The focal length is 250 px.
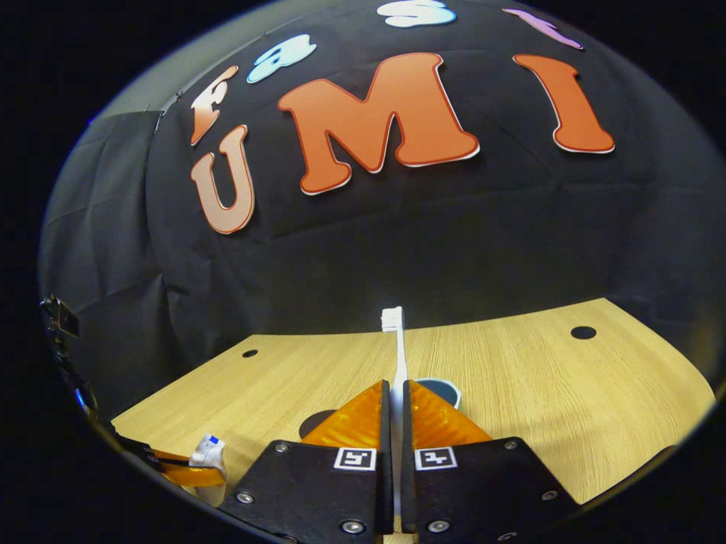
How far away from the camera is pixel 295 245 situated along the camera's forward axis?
1.794 ft

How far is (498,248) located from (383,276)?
9.72 inches

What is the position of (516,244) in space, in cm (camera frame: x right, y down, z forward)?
(28.7, -6.2, 38.9)

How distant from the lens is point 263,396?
0.387 meters

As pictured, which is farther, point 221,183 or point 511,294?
point 221,183

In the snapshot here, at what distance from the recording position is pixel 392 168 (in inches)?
15.73

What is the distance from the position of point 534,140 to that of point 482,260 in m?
0.287

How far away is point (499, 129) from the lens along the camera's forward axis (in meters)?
0.299

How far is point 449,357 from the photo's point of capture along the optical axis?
0.392 metres

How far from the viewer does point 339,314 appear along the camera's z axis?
0.603 m

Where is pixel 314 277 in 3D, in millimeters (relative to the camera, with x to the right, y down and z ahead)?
(-117, 15, 574)

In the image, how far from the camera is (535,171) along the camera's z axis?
1.027 feet

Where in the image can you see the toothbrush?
(401, 365)

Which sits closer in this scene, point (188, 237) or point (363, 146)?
point (363, 146)

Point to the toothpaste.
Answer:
(208, 455)

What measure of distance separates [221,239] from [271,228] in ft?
0.689

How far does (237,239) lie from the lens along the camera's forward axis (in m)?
0.599

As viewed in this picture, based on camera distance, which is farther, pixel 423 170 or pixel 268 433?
pixel 423 170

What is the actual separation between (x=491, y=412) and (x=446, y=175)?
42.3 centimetres
